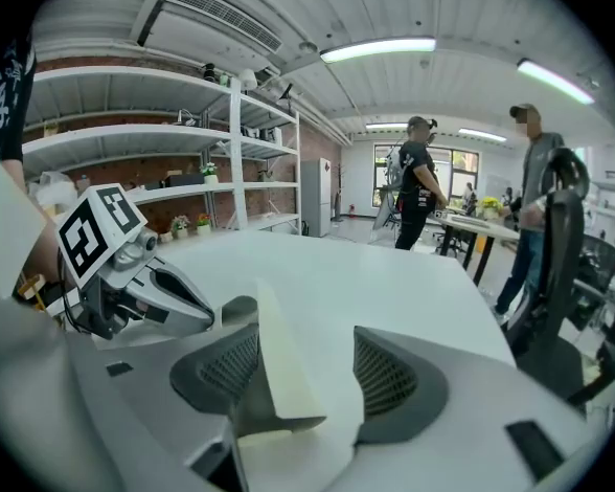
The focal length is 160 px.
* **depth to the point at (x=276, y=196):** 2.72 meters.
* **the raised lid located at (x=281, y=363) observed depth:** 0.14 meters.
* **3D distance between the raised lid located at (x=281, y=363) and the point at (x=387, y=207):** 1.58 meters.
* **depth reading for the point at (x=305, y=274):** 0.32 meters.
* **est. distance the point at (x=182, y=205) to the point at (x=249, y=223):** 0.75 meters.
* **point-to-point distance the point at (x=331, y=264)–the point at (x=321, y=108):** 4.28 meters.
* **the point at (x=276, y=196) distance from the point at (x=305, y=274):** 2.64 meters.
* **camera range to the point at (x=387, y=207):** 1.42 meters.
